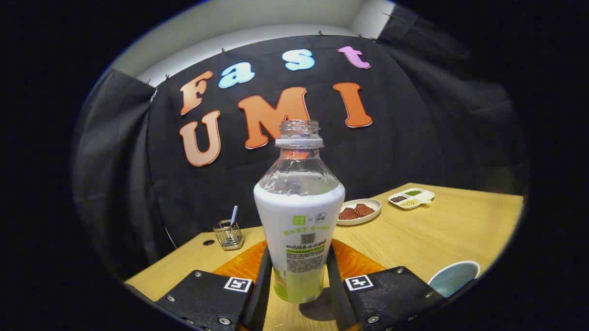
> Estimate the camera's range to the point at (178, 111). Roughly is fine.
Roughly 72 centimetres from the viewpoint.
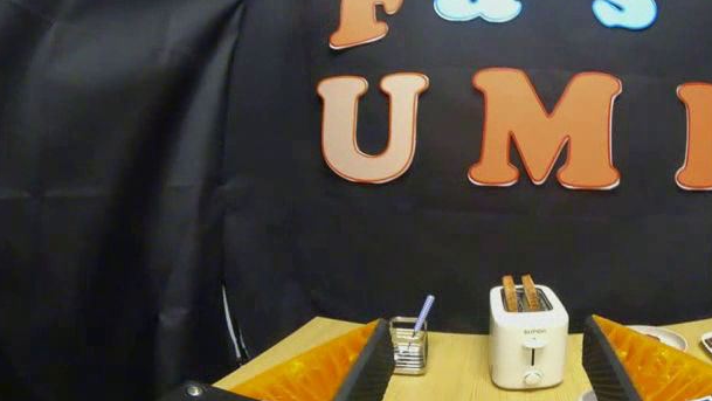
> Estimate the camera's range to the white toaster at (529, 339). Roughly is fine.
Roughly 47 centimetres from the viewpoint.
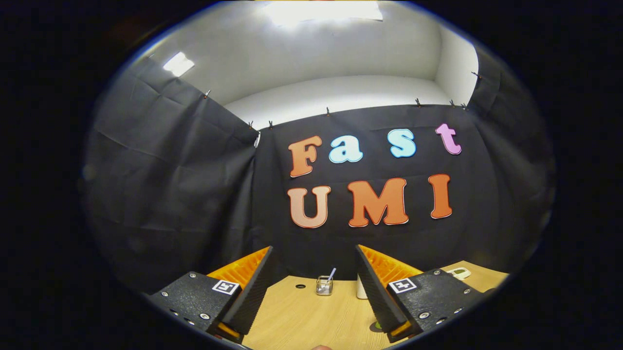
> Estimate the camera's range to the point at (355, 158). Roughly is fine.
Roughly 98 centimetres from the viewpoint.
